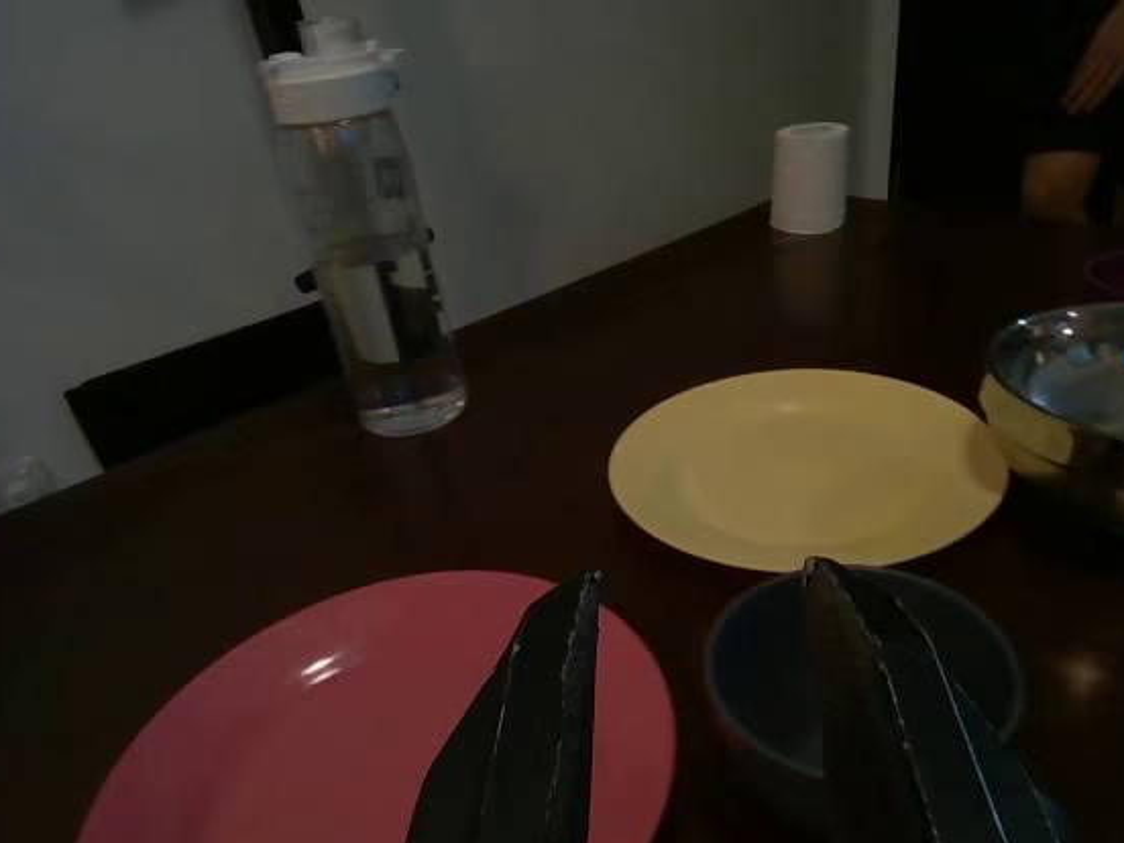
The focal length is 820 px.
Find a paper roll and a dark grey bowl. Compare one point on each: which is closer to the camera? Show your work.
Paper roll: pixel (811, 153), depth ≈ 78.6 cm
Dark grey bowl: pixel (760, 681), depth ≈ 28.1 cm
Depths: 28.1 < 78.6
Answer: dark grey bowl
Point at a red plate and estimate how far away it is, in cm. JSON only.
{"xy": [245, 833], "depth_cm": 27.7}
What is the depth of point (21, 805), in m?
0.299
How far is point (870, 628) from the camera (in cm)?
8.7
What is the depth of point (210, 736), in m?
0.307
